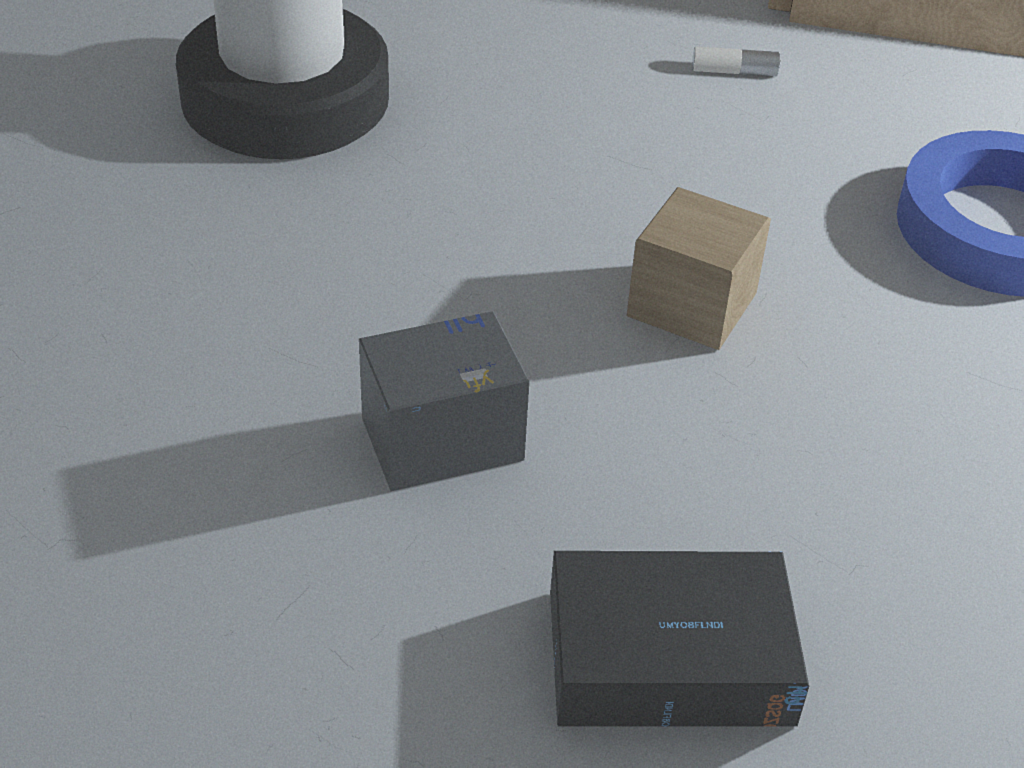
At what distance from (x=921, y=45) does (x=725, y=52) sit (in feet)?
0.435

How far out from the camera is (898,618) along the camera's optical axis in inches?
24.36

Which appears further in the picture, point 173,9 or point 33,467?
point 173,9

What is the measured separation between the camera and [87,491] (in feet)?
2.138

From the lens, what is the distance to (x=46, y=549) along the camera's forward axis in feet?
2.060

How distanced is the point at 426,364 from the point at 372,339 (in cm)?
2.8

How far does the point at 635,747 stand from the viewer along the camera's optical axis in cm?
57.1

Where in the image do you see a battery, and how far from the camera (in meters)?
[736,61], 0.897 meters

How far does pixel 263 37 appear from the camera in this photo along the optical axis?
0.800 meters

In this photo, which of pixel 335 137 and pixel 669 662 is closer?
pixel 669 662

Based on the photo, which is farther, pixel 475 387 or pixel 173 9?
pixel 173 9

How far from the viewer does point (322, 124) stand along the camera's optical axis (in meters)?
0.816

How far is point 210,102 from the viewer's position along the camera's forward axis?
811 millimetres

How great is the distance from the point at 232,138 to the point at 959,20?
1.451 feet

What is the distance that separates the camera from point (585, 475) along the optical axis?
0.669 m

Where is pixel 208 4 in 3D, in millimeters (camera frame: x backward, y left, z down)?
(-941, 186, -233)

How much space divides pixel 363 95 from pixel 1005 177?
0.350m

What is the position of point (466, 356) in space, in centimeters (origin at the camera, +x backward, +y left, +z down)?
(-64.8, 1.9, -1.2)
